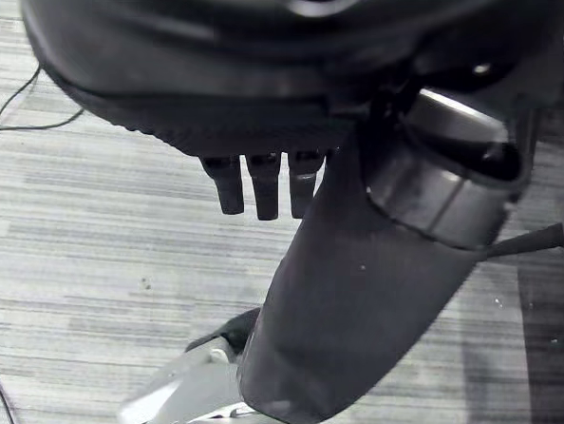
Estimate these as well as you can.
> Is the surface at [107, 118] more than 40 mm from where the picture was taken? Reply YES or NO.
YES
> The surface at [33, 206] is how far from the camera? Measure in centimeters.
59.8
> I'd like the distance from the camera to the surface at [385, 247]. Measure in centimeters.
6.2
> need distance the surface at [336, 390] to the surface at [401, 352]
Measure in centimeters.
2.6
